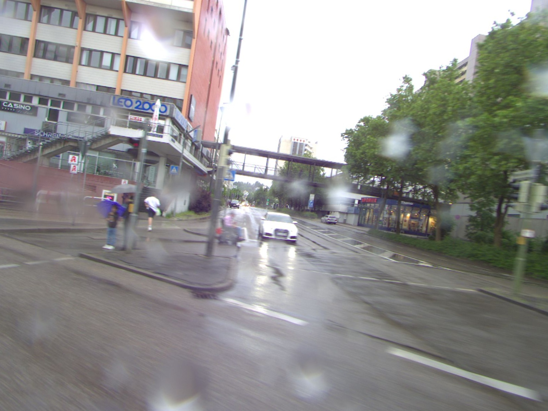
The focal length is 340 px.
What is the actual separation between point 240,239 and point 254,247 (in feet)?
2.15

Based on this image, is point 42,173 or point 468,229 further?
point 468,229

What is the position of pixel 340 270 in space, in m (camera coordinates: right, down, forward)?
(2.12, 2.00, 10.78)

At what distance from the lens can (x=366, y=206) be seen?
6393cm

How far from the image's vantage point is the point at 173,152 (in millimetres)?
29183

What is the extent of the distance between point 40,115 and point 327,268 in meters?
32.4

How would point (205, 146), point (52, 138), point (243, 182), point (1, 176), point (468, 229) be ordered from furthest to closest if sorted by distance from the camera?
point (205, 146) > point (468, 229) > point (52, 138) > point (1, 176) > point (243, 182)

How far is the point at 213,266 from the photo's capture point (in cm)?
811

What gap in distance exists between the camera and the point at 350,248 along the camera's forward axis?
19362mm

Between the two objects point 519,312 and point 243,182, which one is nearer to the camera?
point 519,312

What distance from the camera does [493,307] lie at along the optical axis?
8.08 m

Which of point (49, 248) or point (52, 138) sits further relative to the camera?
point (52, 138)

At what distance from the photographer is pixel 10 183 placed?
2080 cm

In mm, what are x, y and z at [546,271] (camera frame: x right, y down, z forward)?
(14428, 3383, 18412)

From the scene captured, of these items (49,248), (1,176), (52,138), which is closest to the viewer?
(49,248)

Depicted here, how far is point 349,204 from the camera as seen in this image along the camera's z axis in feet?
253

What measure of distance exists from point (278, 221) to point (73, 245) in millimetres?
10133

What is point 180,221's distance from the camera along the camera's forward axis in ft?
80.1

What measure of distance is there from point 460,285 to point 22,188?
79.6 feet

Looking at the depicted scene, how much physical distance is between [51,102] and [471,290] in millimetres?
36114

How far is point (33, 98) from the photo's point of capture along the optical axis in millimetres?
31067

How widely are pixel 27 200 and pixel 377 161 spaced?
99.1 ft

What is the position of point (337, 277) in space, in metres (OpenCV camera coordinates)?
(1.78, 1.94, 9.52)
